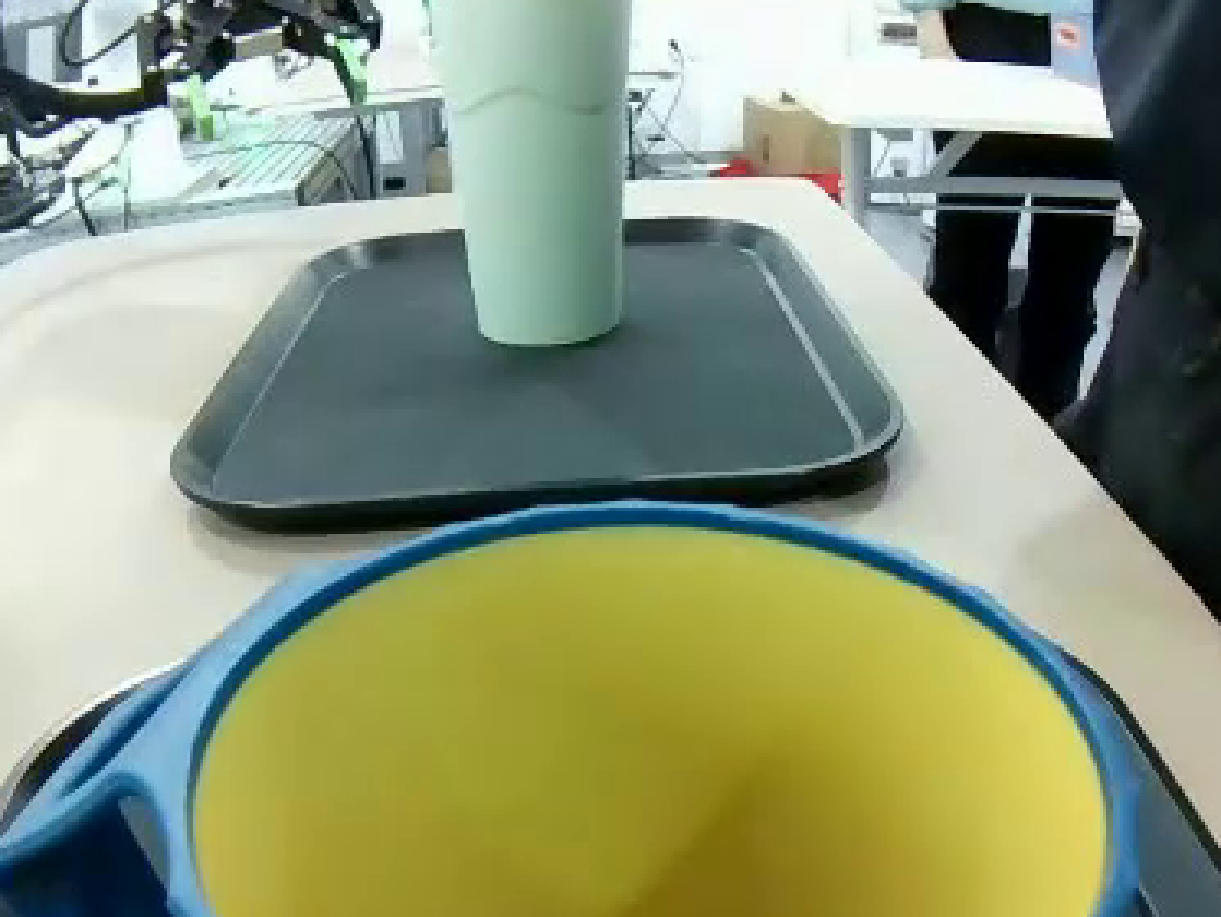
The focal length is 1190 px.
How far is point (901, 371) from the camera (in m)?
0.482
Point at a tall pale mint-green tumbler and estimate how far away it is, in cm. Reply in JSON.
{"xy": [528, 54], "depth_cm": 43.8}
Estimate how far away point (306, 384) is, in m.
0.488
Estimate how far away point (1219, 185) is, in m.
0.338
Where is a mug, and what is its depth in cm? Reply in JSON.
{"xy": [646, 882], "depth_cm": 13.7}
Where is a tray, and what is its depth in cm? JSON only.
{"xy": [361, 407], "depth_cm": 46.2}
